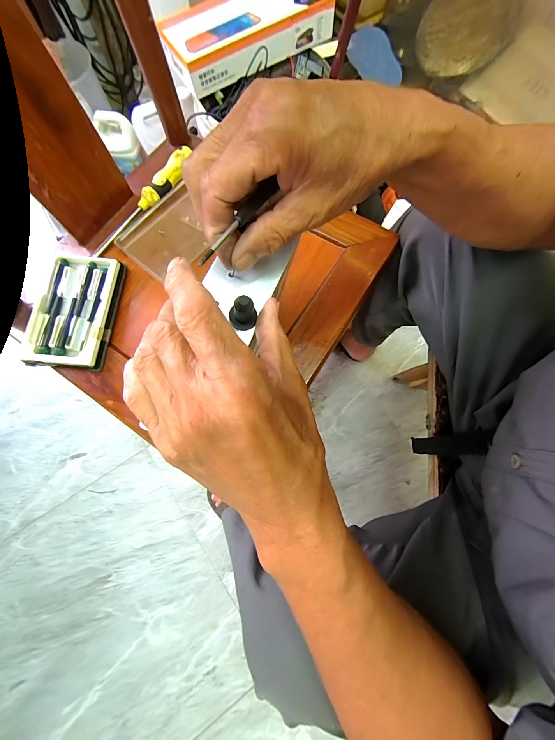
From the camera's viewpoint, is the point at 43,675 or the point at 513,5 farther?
the point at 513,5

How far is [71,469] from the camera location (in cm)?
69.2

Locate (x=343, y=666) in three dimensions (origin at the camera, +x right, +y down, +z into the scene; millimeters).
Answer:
(39, 174, 158)

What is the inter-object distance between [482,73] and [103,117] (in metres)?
1.081

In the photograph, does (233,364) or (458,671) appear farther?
(458,671)

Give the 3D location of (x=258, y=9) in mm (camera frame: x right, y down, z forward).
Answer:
(-34, -668, 497)

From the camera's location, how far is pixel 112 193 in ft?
1.235

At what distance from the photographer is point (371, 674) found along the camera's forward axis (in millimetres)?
154

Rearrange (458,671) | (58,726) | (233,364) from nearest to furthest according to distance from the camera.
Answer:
(233,364)
(458,671)
(58,726)

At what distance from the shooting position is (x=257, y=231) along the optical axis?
6.61 inches

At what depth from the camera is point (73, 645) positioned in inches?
23.93

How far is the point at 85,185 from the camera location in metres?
0.342

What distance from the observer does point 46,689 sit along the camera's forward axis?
1.928ft

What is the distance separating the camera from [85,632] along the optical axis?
0.615m

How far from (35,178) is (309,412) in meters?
0.398

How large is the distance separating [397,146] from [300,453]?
184mm

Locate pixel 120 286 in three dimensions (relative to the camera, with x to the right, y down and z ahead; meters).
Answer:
(-0.216, -0.116, 0.371)

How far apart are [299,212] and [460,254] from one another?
0.834 ft

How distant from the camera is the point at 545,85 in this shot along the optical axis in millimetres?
763

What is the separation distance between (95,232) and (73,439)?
0.573 m

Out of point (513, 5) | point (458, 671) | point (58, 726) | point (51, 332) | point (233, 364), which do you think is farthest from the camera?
point (513, 5)

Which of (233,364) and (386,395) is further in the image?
(386,395)

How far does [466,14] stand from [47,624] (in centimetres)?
193.5
